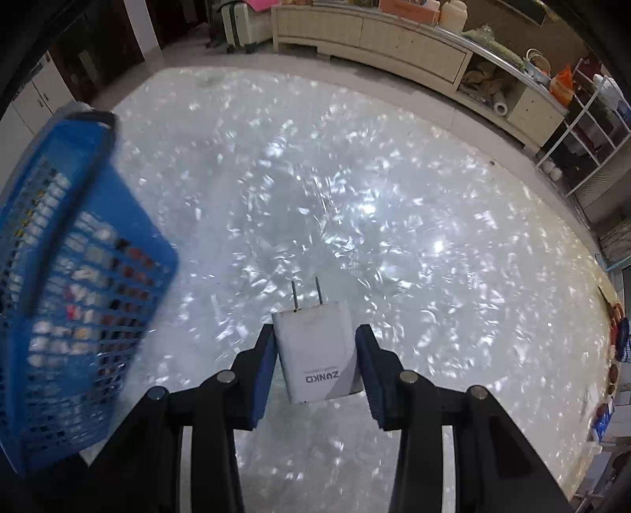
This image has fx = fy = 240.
Question: What's the camera's distance to point (154, 380) (cm)?
Answer: 15.9 centimetres

Question: What's the camera's distance to point (356, 111) (cm)?
Answer: 25.8 centimetres

Question: What's the camera's distance to point (428, 110) (cm)?
Answer: 93.7 centimetres

